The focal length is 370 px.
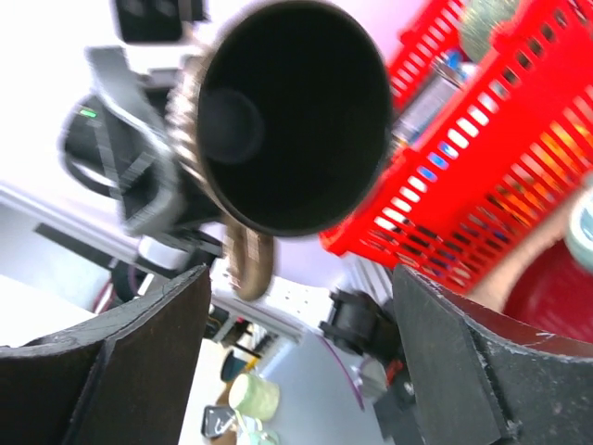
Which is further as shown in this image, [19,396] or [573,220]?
[573,220]

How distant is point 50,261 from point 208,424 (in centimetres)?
172.9

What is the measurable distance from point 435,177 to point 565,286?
0.649ft

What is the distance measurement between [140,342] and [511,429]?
3.17 inches

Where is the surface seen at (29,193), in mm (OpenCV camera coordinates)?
(-562, -71, 737)

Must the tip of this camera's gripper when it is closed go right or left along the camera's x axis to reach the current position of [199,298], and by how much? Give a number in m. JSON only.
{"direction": "left", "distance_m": 0.036}

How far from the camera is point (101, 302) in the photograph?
2.820m

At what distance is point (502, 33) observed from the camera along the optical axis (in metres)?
0.342

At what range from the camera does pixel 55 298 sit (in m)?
2.716

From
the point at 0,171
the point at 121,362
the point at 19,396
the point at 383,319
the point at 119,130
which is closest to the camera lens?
the point at 19,396

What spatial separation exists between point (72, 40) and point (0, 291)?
8.891 ft

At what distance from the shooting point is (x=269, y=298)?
1.803ft

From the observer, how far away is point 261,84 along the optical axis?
15.1cm

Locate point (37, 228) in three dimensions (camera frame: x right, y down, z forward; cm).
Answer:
(-69.6, 0.1, 94.1)

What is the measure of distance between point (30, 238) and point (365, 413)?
3128mm

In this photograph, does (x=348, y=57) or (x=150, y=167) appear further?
(x=150, y=167)

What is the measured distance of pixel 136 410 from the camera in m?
0.084

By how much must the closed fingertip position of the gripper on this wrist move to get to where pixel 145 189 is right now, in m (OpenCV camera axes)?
(-0.078, -0.037, 0.032)

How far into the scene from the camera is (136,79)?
18.4cm

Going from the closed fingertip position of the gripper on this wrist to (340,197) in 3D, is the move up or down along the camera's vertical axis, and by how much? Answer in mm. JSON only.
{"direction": "up", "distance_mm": 28}

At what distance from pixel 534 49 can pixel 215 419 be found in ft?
8.879

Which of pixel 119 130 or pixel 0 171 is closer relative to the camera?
pixel 119 130

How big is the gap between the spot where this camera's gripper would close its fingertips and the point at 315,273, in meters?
0.735

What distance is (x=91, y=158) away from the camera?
0.259 m

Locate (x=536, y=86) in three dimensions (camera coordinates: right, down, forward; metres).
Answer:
(0.247, -0.150, 0.382)

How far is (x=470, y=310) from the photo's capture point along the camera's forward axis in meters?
0.093

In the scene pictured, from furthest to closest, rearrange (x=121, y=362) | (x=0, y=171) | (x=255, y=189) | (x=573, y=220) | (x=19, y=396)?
(x=0, y=171) → (x=573, y=220) → (x=255, y=189) → (x=121, y=362) → (x=19, y=396)
